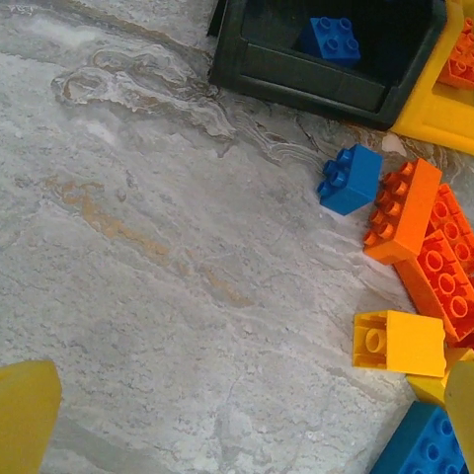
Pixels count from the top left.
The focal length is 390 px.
Q: Robot gripper fingers open to 0.01 meters: is the stubby yellow-orange brick located at (400,343) too wide to fit between them? Answer in JSON.
A: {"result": true}
Q: Seen from the camera, does the stubby yellow-orange brick located at (400,343) have to move closer or farther to get over to the red-orange brick located at (464,57)? Answer in JSON.
A: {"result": "farther"}
Q: The yellow-orange bin located at (464,138) stays put; if you carried the single small blue brick located at (351,178) there, would you move it right or left across the image? Answer in JSON.
A: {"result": "right"}
Q: With respect to the single small blue brick located at (351,178), does the red-orange brick located at (464,57) appear down or up in the frame? Answer in JSON.
A: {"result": "up"}
Q: To put the yellow-orange bin located at (464,138) at the red-orange brick located at (464,57), which way in the frame must it move? Answer with up or down. Answer in JSON.
A: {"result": "up"}
Q: Toward the single small blue brick located at (351,178): must the red-orange brick located at (464,57) shift left or right in the frame? Answer in JSON.
A: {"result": "left"}
Q: Should the stubby yellow-orange brick located at (400,343) be slid right or left to be centred horizontally, assuming the camera doesn't move? Answer in JSON.
A: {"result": "left"}
Q: Which direction in the image, down or up, should the single small blue brick located at (351,178) be moved toward the stubby yellow-orange brick located at (400,343)? Answer in JSON.
A: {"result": "down"}
